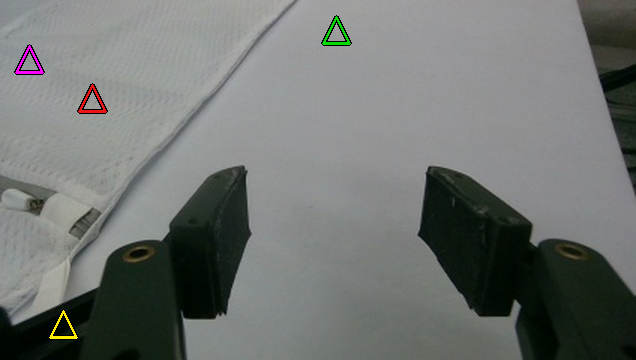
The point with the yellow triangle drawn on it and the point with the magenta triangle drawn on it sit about 36.3 centimetres from each other.
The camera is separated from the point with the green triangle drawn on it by 29.0 centimetres.
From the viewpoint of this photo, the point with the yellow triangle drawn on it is 6.2 centimetres away.
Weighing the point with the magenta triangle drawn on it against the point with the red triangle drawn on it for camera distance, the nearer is the point with the red triangle drawn on it.
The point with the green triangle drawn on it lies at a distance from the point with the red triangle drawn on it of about 20.9 centimetres.
